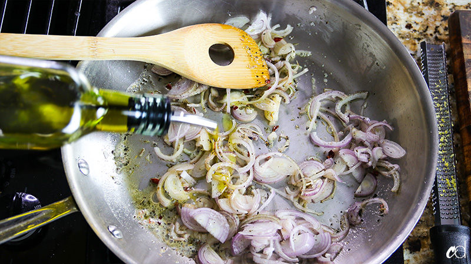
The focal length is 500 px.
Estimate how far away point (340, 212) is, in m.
0.57
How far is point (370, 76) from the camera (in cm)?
61.5
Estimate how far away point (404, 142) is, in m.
0.57
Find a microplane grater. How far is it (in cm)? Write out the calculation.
Position in the image: (445, 135)
Edges: (434, 45), (450, 223)
Apparent size = sqrt((450 - 434)^2 + (223 - 45)^2) = 179 px
Real size: about 20.2 cm
Depth = focal length * real size / apparent size = 500 * 20.2 / 179 = 56.4 cm
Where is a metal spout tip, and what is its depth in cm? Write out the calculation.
Position in the image: (192, 119)
Edges: (171, 115), (216, 125)
Apparent size = sqrt((216 - 171)^2 + (125 - 115)^2) = 46 px
Real size: about 3.9 cm
Depth = focal length * real size / apparent size = 500 * 3.9 / 46 = 42.4 cm
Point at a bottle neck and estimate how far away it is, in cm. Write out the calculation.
Position in the image: (149, 114)
Edges: (126, 114), (171, 115)
Apparent size = sqrt((171 - 126)^2 + (115 - 114)^2) = 45 px
Real size: about 3.6 cm
Depth = focal length * real size / apparent size = 500 * 3.6 / 45 = 40.0 cm
